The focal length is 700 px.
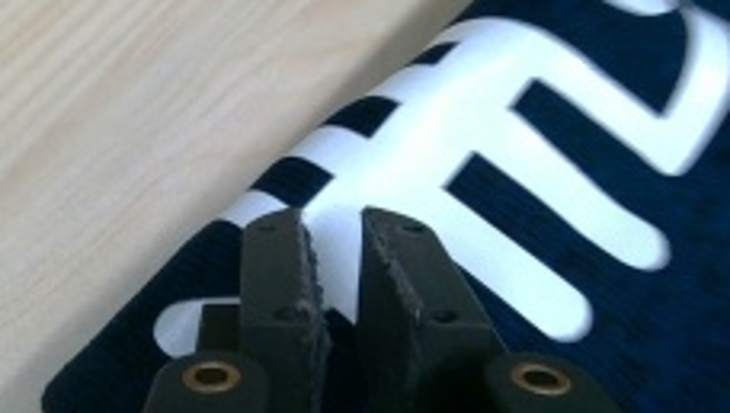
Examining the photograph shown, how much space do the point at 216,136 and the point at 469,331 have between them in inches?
4.87

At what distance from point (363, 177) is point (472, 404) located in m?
0.060

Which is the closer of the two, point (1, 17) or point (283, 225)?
point (283, 225)

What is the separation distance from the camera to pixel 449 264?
0.090 metres

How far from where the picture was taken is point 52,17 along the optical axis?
18.9cm

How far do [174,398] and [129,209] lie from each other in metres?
0.115

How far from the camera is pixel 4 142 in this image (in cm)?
17.0

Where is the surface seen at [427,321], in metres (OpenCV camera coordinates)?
(0.007, 0.013, 0.078)

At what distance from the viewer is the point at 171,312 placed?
0.406 feet

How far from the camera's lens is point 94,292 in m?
0.160

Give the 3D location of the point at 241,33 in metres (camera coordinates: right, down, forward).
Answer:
(-0.036, -0.050, 0.201)

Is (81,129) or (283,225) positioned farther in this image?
(81,129)

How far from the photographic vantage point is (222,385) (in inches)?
2.68

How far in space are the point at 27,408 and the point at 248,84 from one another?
0.335 feet

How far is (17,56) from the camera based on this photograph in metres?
0.181

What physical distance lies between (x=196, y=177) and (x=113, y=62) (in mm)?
42

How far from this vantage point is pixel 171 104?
0.186 meters

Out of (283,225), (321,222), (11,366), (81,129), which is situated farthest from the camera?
(81,129)

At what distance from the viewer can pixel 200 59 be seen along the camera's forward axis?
0.637 ft

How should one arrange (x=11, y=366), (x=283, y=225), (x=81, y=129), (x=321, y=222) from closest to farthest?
(x=283, y=225), (x=321, y=222), (x=11, y=366), (x=81, y=129)

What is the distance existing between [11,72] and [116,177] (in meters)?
0.044

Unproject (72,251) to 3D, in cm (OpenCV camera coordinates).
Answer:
(-7.2, 1.1, 16.3)

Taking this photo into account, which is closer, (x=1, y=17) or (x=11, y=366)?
(x=11, y=366)
